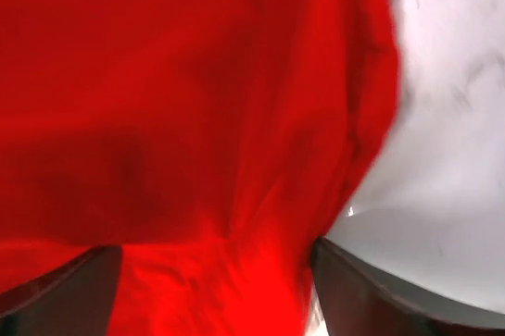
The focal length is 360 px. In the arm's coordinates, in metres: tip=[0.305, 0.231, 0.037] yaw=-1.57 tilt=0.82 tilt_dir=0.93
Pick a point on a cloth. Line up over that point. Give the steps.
Cloth: at (195, 120)
Spot straight below the gripper: (220, 243)
Gap right in the picture: about -0.004 m
Gap up in the picture: about 0.052 m
Picture right, in the arm's axes = (cos(yaw), sin(yaw)) = (cos(-1.57), sin(-1.57)) = (0.001, -1.000)
Picture up, in the arm's axes = (-sin(yaw), cos(yaw)) = (1.000, 0.001)
Move = gap right * picture right + gap up * picture up = -0.004 * (0.001, -1.000) + 0.052 * (1.000, 0.001) = (0.052, 0.004) m
Goal = tip + move = (0.305, 0.231) + (0.052, 0.004) = (0.357, 0.235) m
Distance to move = sqrt(0.052^2 + 0.004^2) = 0.052 m
Already lined up (within 0.02 m)? 0.052 >= 0.02, so no
